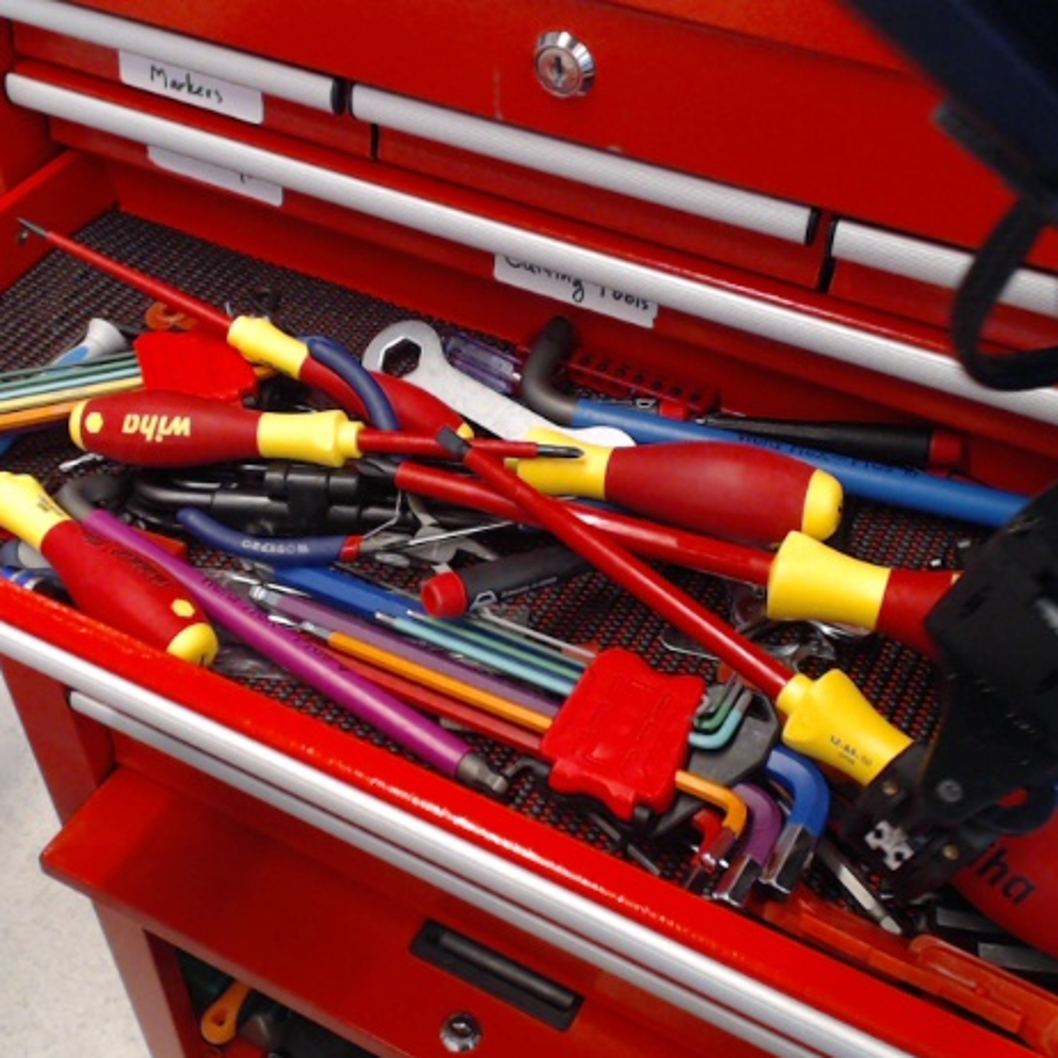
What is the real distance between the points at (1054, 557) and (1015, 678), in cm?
3.8
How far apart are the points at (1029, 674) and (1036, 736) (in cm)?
1.5
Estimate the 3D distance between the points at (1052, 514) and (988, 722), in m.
0.052
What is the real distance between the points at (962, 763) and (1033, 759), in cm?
1.9
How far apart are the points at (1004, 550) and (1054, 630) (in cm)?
2.1
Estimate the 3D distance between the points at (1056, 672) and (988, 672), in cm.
1.9
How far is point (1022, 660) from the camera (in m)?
0.322
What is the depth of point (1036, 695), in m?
0.323
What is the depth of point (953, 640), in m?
0.335
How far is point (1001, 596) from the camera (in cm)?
31.8
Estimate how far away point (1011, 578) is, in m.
0.313
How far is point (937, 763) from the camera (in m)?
0.315
